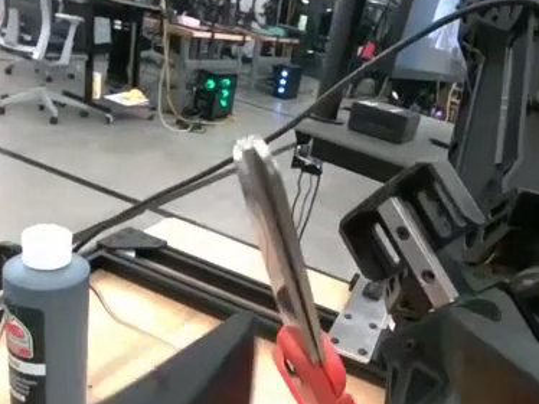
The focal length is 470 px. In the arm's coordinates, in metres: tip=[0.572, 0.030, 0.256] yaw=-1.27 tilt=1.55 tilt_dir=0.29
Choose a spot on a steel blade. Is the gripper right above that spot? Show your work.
Steel blade: pixel (275, 253)
Spot straight below the gripper: below the image
Offset right in the image ≈ -0.021 m
Offset up in the image ≈ -0.018 m, after correcting for the viewing angle (in raw pixels, the point is above the landing spot)
Image right, in the arm's axes = (cos(yaw), sin(yaw)) = (cos(-1.27), sin(-1.27)) = (0.296, -0.955)
Image up, in the arm's axes = (-sin(yaw), cos(yaw)) = (0.955, 0.296)
Move = offset right · image right + offset up · image up = -0.021 · (0.296, -0.955) + (-0.018) · (0.955, 0.296) = (-0.023, 0.015) m
Goal = tip + move = (0.572, 0.030) + (-0.023, 0.015) = (0.549, 0.045) m
Distance to move = √((-0.023)² + 0.015²) = 0.027 m
Lined up (within 0.02 m)? 0.027 ≥ 0.02, so no
